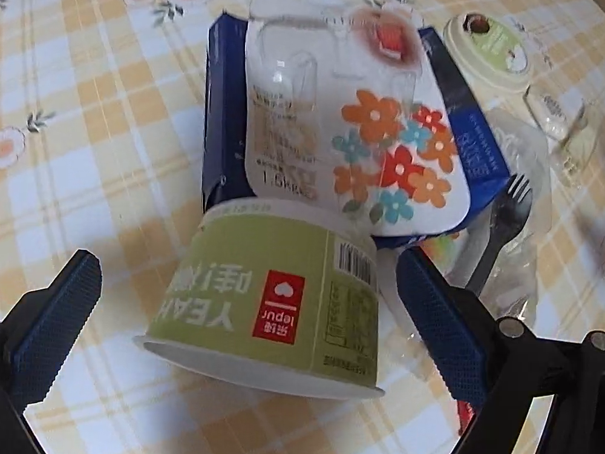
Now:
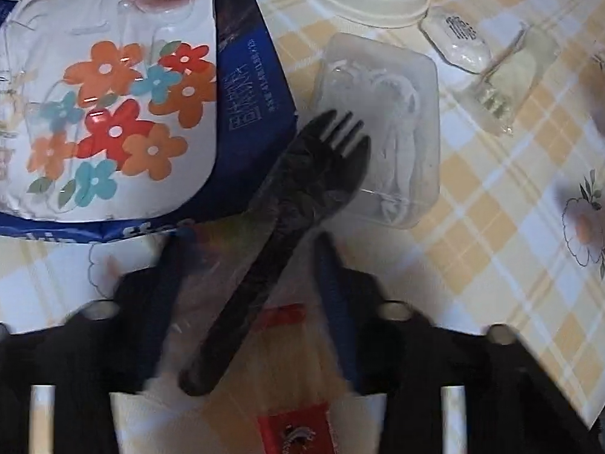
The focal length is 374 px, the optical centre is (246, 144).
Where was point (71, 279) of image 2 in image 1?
hidden
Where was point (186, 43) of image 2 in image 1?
[425, 105]
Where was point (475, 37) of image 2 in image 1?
[561, 114]
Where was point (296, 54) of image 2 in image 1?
hidden
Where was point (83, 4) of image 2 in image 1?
[328, 46]
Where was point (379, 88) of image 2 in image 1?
[509, 147]
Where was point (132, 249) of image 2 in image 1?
hidden
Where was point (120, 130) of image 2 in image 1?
[403, 168]
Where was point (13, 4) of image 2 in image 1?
[245, 24]
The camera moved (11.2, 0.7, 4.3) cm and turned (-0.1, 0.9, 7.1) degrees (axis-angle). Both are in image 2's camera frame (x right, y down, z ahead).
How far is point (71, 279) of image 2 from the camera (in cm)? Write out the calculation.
In image 1: hidden, so can't triangulate
Depth by eye ≈ 12.8 cm
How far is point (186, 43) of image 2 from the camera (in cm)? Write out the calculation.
In image 1: (425, 105)
Lens distortion: too large to triangulate
Depth by eye ≈ 13.9 cm
